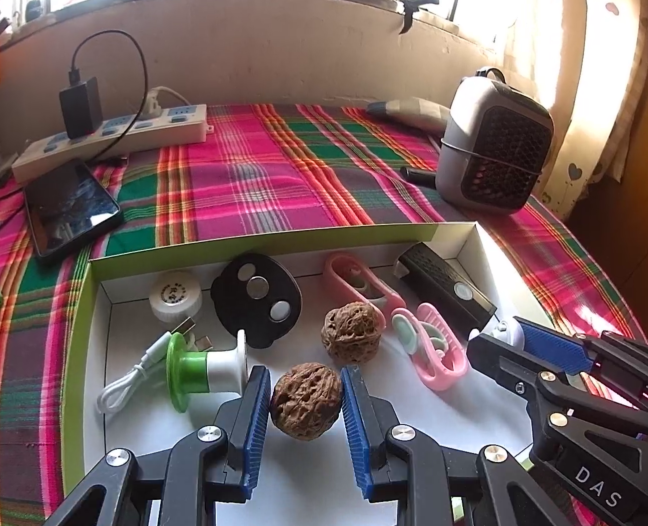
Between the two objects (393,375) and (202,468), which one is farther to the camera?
(393,375)

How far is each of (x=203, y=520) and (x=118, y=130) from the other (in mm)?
363

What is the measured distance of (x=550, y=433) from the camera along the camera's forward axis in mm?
67

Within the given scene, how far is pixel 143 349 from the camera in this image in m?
0.13

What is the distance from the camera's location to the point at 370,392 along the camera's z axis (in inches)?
5.40

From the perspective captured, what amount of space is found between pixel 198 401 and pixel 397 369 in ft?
0.32

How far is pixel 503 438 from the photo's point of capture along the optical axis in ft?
0.41

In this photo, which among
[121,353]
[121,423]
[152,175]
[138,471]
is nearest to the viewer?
[138,471]

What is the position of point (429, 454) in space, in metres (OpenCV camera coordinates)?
(0.028, 0.049, 0.066)

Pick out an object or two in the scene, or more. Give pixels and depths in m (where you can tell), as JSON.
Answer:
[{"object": "brown walnut", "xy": [304, 400], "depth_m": 0.099}, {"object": "power strip", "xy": [114, 134], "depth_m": 0.257}, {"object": "phone", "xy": [70, 205], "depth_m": 0.188}, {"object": "shallow white box", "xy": [467, 243], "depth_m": 0.209}, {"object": "white cap", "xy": [174, 296], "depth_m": 0.134}, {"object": "white cable", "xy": [129, 381]}]

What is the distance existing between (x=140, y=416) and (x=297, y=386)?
75mm

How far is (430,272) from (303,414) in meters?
0.11

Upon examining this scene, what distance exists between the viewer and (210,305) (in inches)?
5.99

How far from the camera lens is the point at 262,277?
14.0 centimetres

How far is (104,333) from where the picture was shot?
125 mm

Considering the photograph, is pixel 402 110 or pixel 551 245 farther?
pixel 402 110

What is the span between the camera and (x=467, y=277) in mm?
209

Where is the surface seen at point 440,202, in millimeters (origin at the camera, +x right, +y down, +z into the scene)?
(113, -60, 281)
